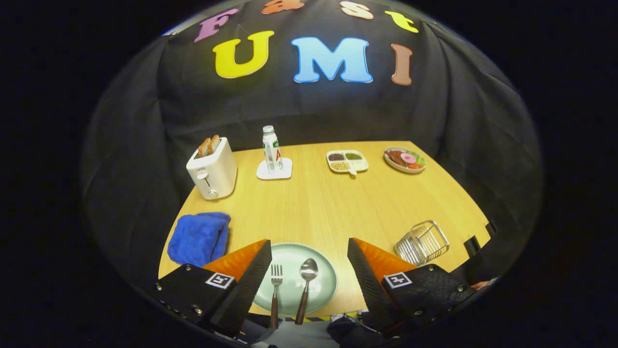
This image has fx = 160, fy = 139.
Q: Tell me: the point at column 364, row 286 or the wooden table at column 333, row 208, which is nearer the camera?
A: point at column 364, row 286
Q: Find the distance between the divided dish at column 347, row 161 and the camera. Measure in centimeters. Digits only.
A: 61.4
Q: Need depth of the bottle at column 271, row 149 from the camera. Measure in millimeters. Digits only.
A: 467
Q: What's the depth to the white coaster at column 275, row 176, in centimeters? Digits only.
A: 53.2
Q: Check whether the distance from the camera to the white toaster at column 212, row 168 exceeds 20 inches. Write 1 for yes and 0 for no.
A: 0
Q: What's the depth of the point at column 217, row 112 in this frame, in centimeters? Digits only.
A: 57.5
